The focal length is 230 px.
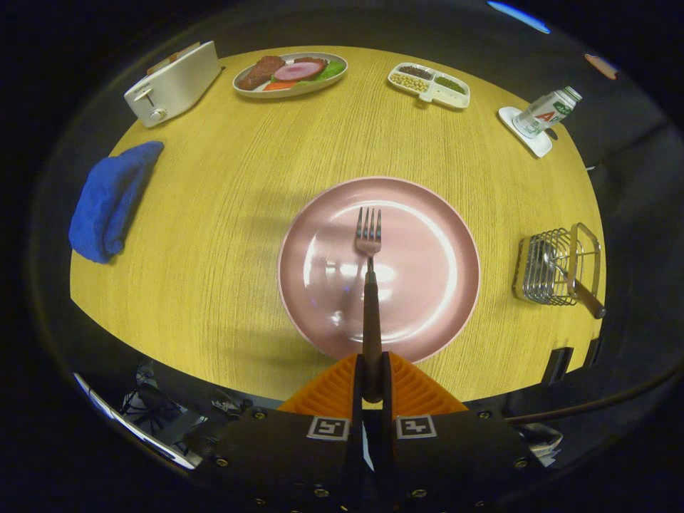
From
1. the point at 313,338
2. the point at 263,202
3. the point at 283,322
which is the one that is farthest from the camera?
the point at 263,202

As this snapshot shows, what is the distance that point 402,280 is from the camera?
0.23 meters

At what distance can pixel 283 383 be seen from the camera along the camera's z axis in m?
0.21

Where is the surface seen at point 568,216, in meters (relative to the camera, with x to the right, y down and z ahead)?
(0.431, -0.098, 0.287)

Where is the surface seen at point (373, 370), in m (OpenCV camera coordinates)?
(0.017, 0.078, 0.123)

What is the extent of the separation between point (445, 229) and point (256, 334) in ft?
0.78

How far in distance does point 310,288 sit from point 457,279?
0.511ft

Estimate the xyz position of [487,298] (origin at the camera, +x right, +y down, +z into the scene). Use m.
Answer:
(0.179, 0.059, 0.244)

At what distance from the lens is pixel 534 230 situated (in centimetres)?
27.0

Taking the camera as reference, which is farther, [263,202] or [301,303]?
[263,202]

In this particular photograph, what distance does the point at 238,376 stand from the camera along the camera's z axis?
20.9cm

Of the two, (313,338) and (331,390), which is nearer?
(331,390)

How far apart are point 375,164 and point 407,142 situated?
7.1cm

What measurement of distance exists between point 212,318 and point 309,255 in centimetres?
13.5

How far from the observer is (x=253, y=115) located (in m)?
0.27

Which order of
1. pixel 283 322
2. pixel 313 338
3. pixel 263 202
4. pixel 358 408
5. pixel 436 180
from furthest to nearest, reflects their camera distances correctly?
pixel 436 180, pixel 263 202, pixel 283 322, pixel 313 338, pixel 358 408

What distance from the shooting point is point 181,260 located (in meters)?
0.23

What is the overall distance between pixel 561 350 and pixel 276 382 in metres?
0.43

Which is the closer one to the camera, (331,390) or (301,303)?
(331,390)

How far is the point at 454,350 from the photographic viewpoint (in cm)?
22.9

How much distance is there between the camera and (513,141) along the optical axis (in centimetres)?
30.7

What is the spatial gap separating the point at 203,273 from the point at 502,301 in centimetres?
36.4

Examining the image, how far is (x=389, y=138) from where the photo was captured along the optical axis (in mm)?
276
